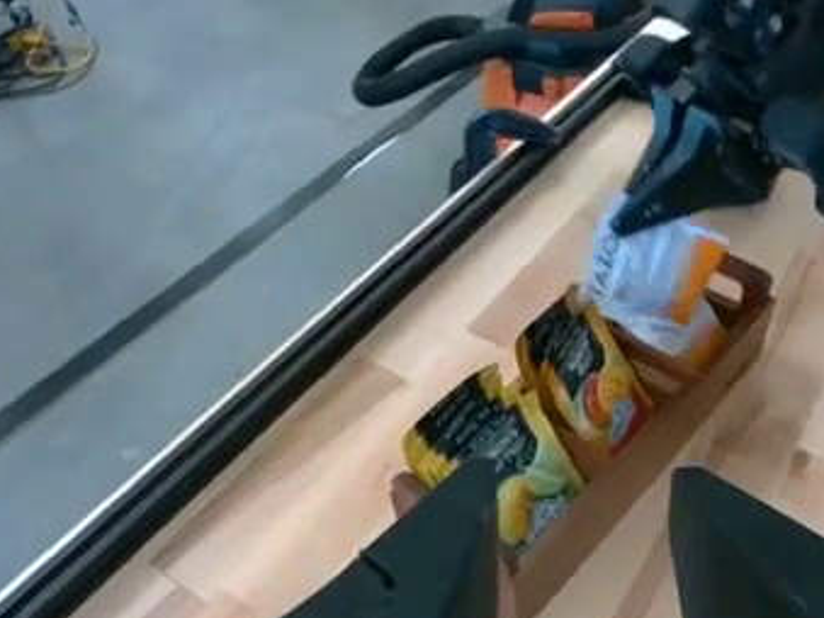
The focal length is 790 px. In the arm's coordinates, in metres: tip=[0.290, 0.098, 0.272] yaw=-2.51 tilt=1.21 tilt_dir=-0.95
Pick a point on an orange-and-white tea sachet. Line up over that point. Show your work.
Orange-and-white tea sachet: at (667, 281)
Spot straight below the gripper: below the image
Error right in the image ≈ 0.072 m
Error up in the image ≈ 0.290 m
Image right, in the arm's axes = (cos(yaw), sin(yaw)) = (cos(-2.51), sin(-2.51)) = (-0.807, -0.590)
Image up, in the arm's axes = (-sin(yaw), cos(yaw)) = (0.590, -0.807)
Move = error right * image right + error up * image up = 0.072 * (-0.807, -0.590) + 0.290 * (0.590, -0.807) = (0.113, -0.277) m
Target = tip + move = (0.290, 0.098) + (0.113, -0.277) = (0.403, -0.179) m
Distance to move = sqrt(0.113^2 + (-0.277)^2) = 0.299 m
Already lined up (within 0.02 m)? 0.299 >= 0.02, so no
